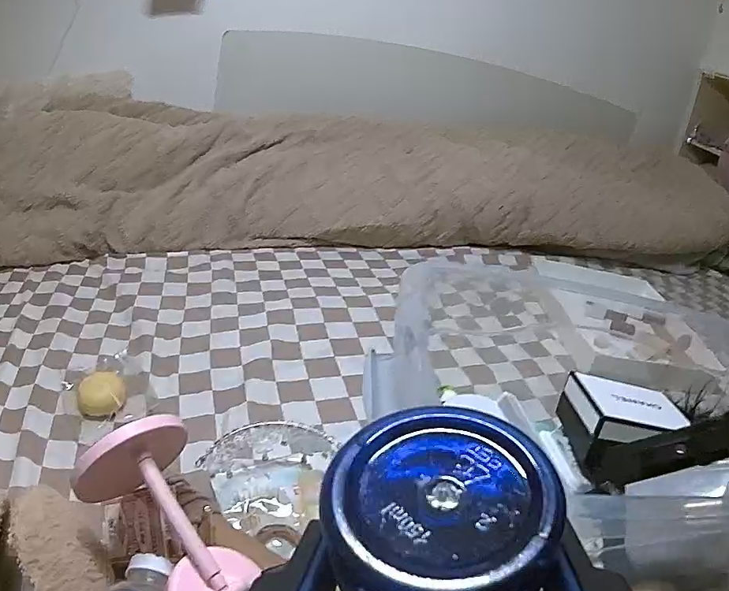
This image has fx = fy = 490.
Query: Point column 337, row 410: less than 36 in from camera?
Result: yes
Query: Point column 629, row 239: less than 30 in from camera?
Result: no
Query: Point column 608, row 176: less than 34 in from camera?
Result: no
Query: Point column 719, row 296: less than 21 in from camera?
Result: no
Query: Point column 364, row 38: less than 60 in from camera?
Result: yes
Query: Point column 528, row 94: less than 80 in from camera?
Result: yes
